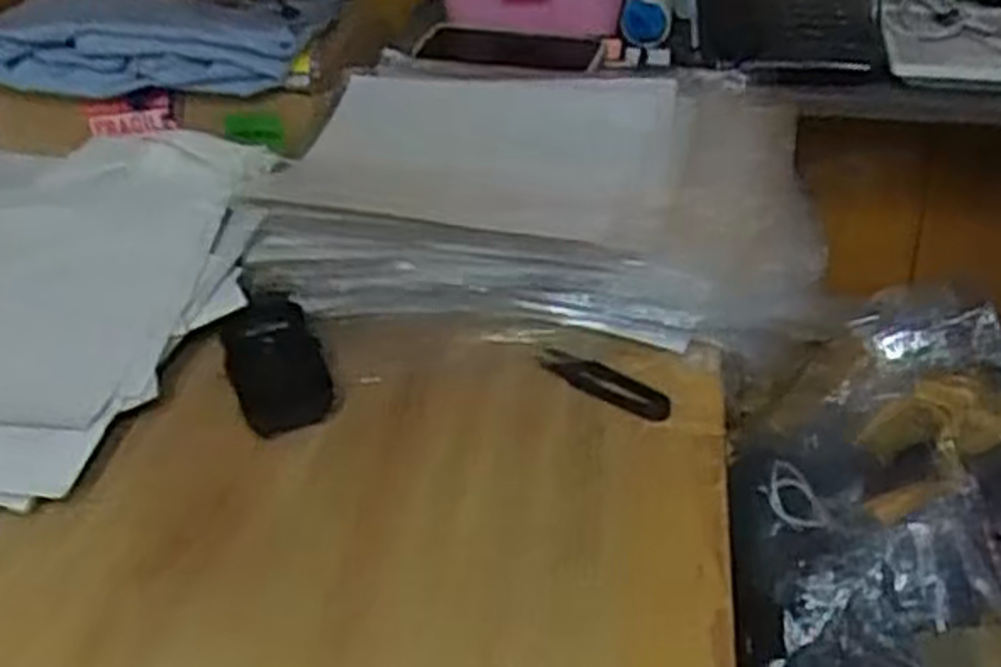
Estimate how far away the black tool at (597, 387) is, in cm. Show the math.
Edges: (542, 354), (670, 414)
True span parallel to the image plane ≈ 8.6 cm
Apparent span = √((670 - 542)² + (414 - 354)²) = 141 px
Focal length ≈ 1060 px
Distance = focal length × true span / apparent span = 1060 × 8.6 / 141 = 64.7 cm
